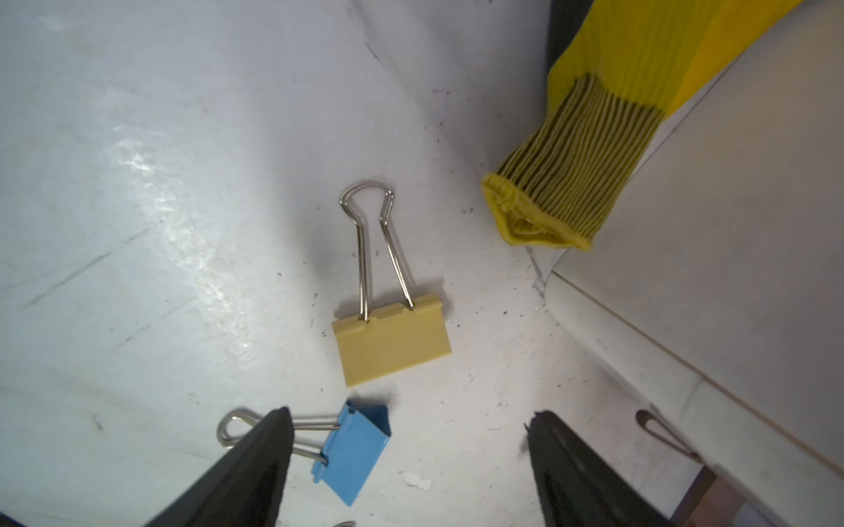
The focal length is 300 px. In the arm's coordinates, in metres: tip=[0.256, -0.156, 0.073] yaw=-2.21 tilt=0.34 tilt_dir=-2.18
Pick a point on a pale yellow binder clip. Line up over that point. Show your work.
Pale yellow binder clip: at (397, 337)
Spot straight below the gripper: (380, 327)
Error right in the picture ≈ 0.007 m
Error up in the picture ≈ -0.006 m
Picture right, in the arm's axes = (cos(yaw), sin(yaw)) = (cos(-2.21), sin(-2.21)) = (-0.597, -0.803)
Picture up, in the arm's axes = (-sin(yaw), cos(yaw)) = (0.803, -0.597)
Move = error right × picture right + error up × picture up = 0.007 × (-0.597, -0.803) + (-0.006) × (0.803, -0.597) = (-0.009, -0.002) m
Goal = tip + move = (0.256, -0.156) + (-0.009, -0.002) = (0.247, -0.158) m
Distance to move = √((-0.009)² + (-0.002)²) = 0.009 m
Lined up already (within 0.02 m)? 0.009 < 0.02, so yes
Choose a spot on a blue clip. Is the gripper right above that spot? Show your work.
Blue clip: at (353, 449)
Spot straight below the gripper: (380, 327)
Error right in the picture ≈ -0.020 m
Error up in the picture ≈ -0.070 m
Picture right, in the arm's axes = (cos(yaw), sin(yaw)) = (cos(-2.21), sin(-2.21)) = (-0.597, -0.803)
Picture up, in the arm's axes = (-sin(yaw), cos(yaw)) = (0.803, -0.597)
Move = error right × picture right + error up × picture up = -0.020 × (-0.597, -0.803) + (-0.070) × (0.803, -0.597) = (-0.044, 0.058) m
Goal = tip + move = (0.256, -0.156) + (-0.044, 0.058) = (0.212, -0.098) m
Distance to move = √((-0.044)² + 0.058²) = 0.073 m
Lined up (within 0.02 m)? 0.073 ≥ 0.02, so no
